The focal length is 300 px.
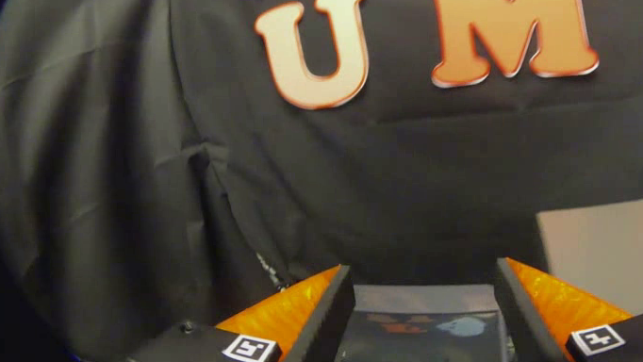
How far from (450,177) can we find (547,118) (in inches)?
11.07

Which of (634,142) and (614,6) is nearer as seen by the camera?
(614,6)

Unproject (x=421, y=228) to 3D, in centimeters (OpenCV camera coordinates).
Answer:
(26.8, 15.6, 79.9)

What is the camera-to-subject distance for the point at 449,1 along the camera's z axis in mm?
459

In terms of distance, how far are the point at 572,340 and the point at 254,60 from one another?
851 millimetres

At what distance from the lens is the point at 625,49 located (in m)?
0.313

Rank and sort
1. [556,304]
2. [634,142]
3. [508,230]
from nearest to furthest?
1. [556,304]
2. [634,142]
3. [508,230]

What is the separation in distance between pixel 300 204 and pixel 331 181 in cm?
16.5

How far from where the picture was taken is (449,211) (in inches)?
28.74

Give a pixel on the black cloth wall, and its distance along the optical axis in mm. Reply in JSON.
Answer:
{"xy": [420, 172], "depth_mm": 706}

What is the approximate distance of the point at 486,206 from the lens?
0.672m

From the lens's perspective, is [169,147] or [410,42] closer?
[410,42]

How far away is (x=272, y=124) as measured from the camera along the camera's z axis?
0.835 metres

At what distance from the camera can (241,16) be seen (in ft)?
2.290

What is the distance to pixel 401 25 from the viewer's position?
537 mm

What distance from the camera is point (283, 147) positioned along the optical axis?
0.859 metres

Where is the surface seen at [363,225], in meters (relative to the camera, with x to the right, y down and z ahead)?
(0.118, 0.152, 0.888)

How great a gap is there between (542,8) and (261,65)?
27.14 inches
